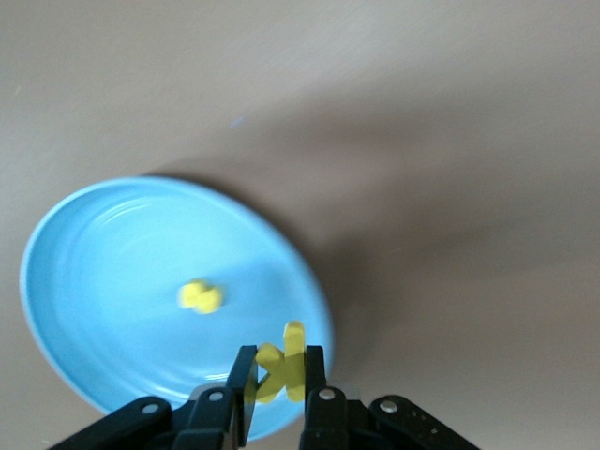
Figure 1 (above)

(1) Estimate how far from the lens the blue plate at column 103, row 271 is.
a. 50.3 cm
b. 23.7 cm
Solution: b
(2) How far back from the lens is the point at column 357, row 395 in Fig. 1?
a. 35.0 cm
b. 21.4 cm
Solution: b
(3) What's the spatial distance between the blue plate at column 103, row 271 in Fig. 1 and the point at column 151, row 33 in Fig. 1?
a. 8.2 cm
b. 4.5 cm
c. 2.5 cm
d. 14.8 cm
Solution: d
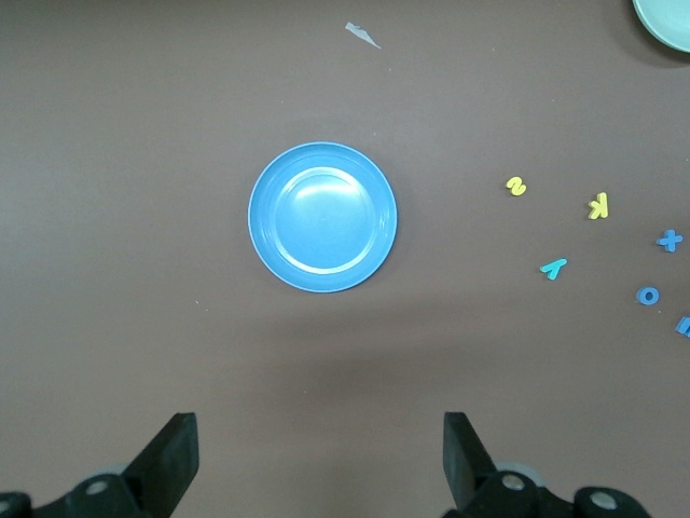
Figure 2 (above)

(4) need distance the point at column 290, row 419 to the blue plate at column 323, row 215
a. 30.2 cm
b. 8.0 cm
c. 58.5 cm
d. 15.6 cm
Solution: a
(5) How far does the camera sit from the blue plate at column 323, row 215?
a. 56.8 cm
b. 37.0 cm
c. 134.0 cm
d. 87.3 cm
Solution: a
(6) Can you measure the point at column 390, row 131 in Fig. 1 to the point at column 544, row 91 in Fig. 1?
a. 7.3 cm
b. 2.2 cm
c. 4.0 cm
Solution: a
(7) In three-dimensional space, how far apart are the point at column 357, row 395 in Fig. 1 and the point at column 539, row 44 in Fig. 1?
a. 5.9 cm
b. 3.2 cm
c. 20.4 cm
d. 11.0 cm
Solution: c
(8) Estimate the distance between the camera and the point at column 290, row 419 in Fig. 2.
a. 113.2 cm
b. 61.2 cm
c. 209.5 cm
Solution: b
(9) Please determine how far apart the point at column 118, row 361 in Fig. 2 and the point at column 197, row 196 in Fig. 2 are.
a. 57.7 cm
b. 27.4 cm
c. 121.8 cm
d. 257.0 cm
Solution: b
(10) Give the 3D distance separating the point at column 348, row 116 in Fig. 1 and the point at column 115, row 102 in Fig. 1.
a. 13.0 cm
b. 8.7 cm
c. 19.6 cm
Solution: a
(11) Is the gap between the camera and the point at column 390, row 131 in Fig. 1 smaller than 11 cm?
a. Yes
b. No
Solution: b
